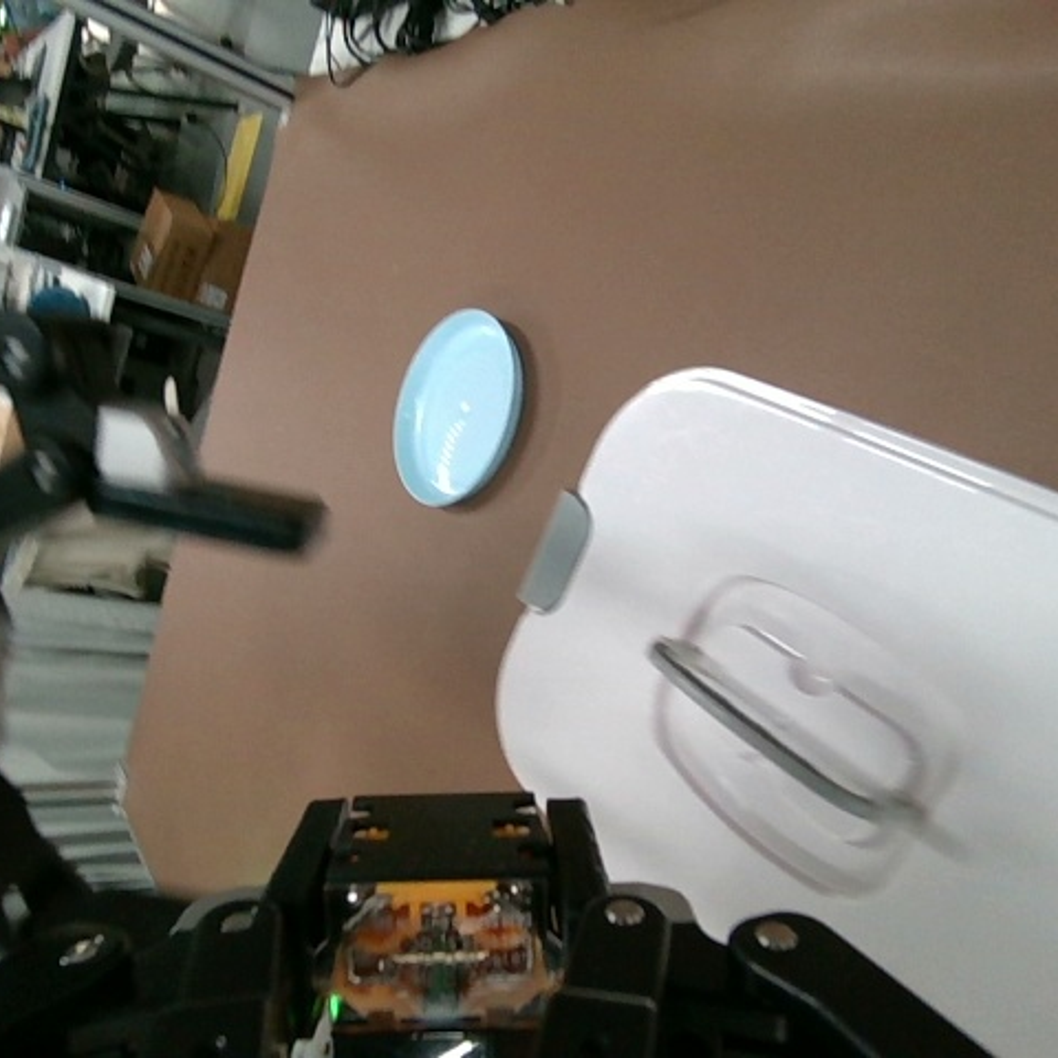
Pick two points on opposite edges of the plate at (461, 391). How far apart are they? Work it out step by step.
Physical span ≈ 17.8 cm
Edges: (427, 503), (489, 316)
Span in pixels = √((489 - 427)² + (503 - 316)²) = 197 px
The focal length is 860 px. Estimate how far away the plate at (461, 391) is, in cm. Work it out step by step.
Distance from the camera = focal length · physical span / span in pixels = 860 · 17.8 / 197 = 77.7 cm
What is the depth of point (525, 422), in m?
0.730
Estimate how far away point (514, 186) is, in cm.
79.8
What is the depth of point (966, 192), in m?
0.466
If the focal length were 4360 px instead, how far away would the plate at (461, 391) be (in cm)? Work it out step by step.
Distance from the camera = focal length · physical span / span in pixels = 4360 · 17.8 / 197 = 393.9 cm
